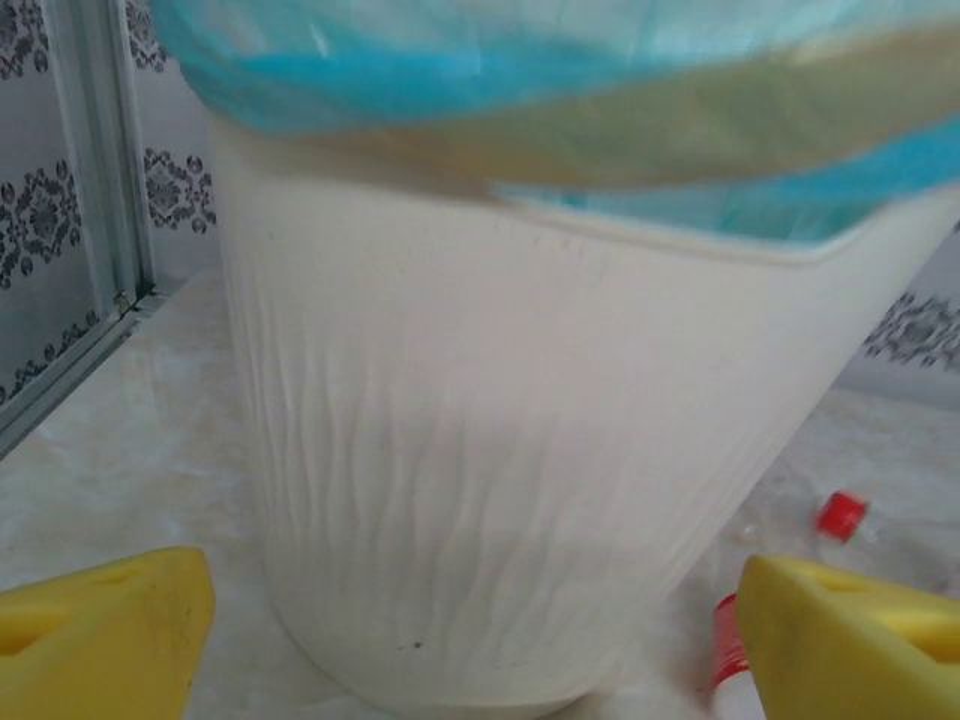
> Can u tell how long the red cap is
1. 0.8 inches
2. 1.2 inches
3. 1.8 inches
2
